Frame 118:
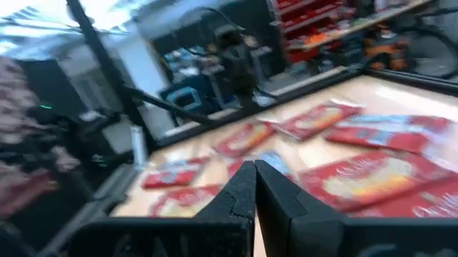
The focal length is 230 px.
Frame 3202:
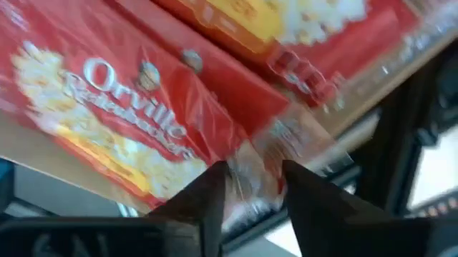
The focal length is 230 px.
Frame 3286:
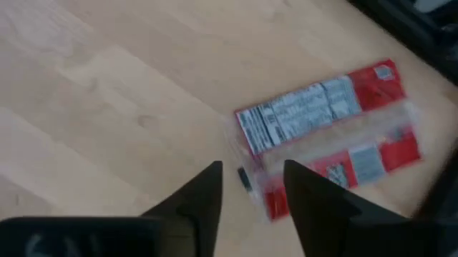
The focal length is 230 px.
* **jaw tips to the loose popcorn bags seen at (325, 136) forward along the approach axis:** 9.6 centimeters
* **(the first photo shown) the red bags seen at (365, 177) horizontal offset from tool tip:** right 16.6 centimeters
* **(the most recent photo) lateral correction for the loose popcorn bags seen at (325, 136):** right
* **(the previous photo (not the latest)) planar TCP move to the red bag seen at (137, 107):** left 5.7 centimeters; up 2.5 centimeters
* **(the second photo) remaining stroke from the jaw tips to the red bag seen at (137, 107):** 1.8 centimeters
